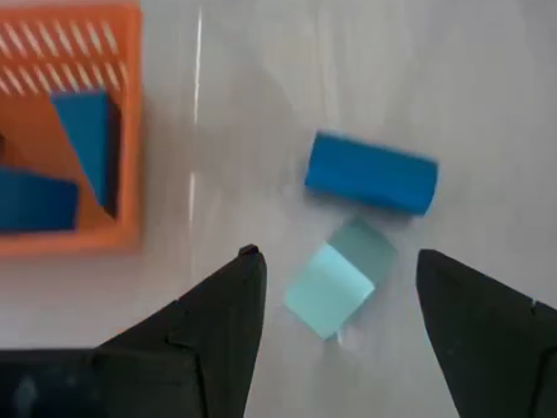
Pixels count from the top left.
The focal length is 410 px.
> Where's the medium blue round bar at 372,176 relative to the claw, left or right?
right
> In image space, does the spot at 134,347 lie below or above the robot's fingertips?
below
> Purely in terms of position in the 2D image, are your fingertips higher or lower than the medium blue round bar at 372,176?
lower
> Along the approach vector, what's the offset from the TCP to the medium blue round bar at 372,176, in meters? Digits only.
0.096
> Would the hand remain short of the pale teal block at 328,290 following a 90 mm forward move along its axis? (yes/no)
no
